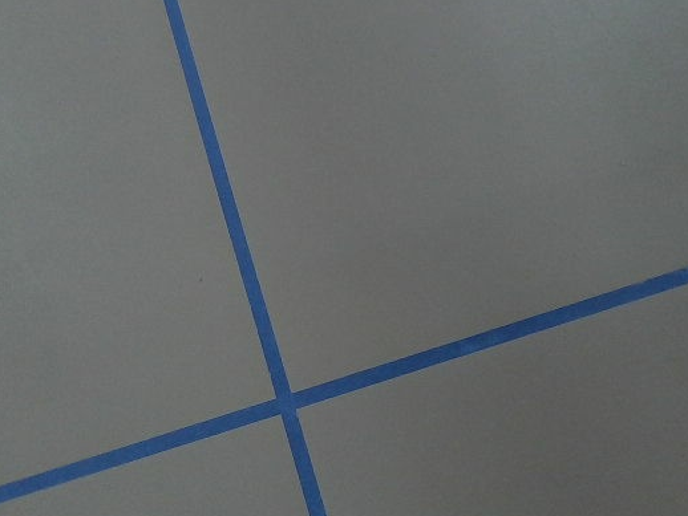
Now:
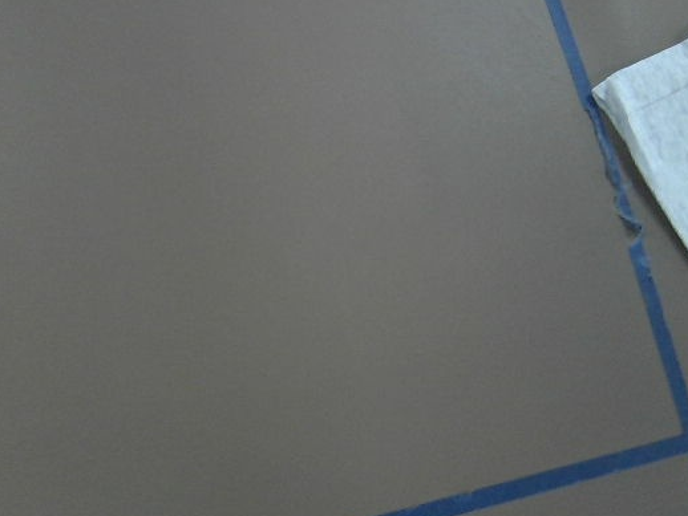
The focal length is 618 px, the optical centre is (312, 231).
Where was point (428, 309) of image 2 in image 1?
[623, 132]
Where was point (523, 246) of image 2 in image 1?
out of view
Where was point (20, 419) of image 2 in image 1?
[305, 251]
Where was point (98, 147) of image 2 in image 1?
[326, 41]
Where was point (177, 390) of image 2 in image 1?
[423, 218]
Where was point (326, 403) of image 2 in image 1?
[547, 216]
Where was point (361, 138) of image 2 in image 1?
[542, 3]
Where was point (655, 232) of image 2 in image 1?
out of view
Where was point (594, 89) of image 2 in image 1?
out of view
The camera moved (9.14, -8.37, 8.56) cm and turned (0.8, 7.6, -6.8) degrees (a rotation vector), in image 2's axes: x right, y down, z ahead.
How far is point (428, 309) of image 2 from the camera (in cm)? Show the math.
Same point in image 1: (623, 132)
Lens distortion: small
With the camera's turn undone = (623, 132) rotated by (-0.8, -7.6, 6.8) degrees = (534, 177)
Disparity in y = 177 − 309 = -132 px
Pixels from centre = 177 − 231 = -54 px
Depth = (focal length × move down − pixels from centre × move ahead) ÷ disparity = (618 × (-8.37) − (-54) × 8.56) ÷ (-132) = (-5172.66 − (-462.24)) ÷ (-132) = -4710.42 ÷ (-132) = 35.7 cm
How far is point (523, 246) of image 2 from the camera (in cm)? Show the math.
Same point in image 1: out of view, so can't triangulate
Estimated depth ≈ 36.8 cm
